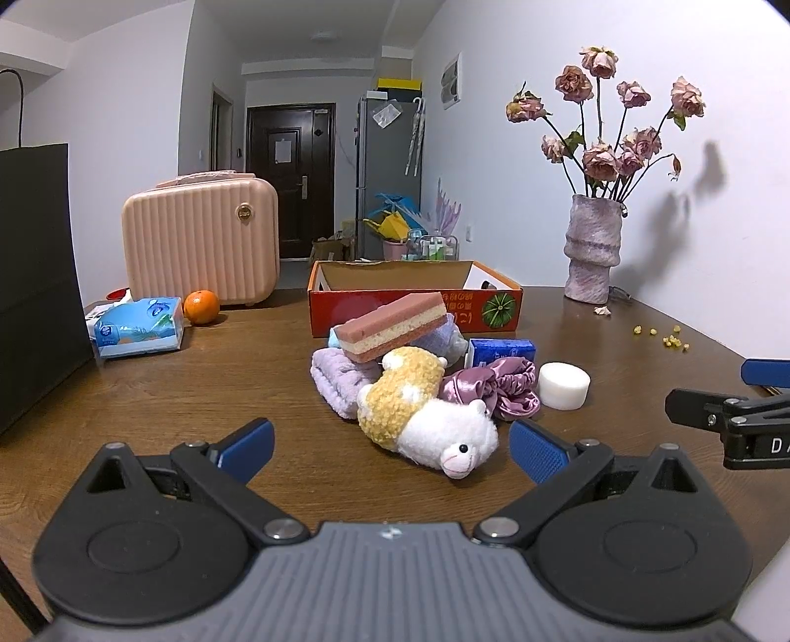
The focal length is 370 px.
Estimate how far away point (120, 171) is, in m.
2.116
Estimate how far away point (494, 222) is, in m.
1.739
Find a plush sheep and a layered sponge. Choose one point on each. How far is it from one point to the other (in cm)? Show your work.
Plush sheep: pixel (428, 420), depth ≈ 27.9 cm
Layered sponge: pixel (392, 325), depth ≈ 34.2 cm
Offset in the image plane ≈ 7.9 cm
Depth offset = 34.2 - 27.9 = 6.3 cm
Total distance = sqrt(offset in the image plane^2 + depth offset^2) = sqrt(7.9^2 + 6.3^2) = 10.1 cm
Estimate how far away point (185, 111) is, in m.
2.187
